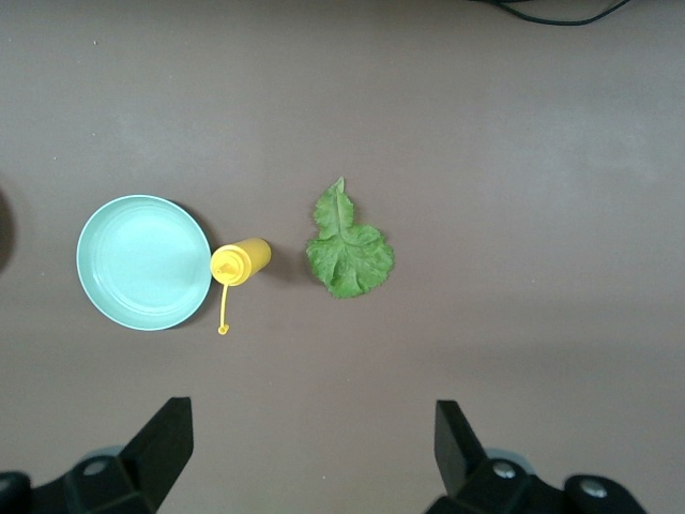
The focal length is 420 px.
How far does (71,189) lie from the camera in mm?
608

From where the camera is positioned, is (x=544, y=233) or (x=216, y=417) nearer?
(x=544, y=233)

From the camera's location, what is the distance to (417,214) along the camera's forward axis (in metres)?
0.600

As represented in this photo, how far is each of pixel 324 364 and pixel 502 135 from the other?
1.391ft

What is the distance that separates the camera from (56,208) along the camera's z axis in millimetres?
612

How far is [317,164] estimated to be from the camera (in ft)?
1.945

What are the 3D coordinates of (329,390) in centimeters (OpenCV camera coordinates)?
(-2.5, 20.4, 64.1)

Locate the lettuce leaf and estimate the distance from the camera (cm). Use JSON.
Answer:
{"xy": [349, 252], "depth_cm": 59.9}

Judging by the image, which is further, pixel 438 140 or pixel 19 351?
pixel 19 351

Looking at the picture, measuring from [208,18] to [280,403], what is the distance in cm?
57.1

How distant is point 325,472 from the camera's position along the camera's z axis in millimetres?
662

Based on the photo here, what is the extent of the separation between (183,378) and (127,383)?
0.298 ft

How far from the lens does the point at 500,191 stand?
592mm

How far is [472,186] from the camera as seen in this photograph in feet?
1.942

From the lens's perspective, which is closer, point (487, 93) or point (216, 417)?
point (487, 93)

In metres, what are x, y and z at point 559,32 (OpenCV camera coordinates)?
(0.292, -0.309, 0.561)

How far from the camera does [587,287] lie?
60.8 cm

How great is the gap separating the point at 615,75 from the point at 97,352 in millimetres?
864
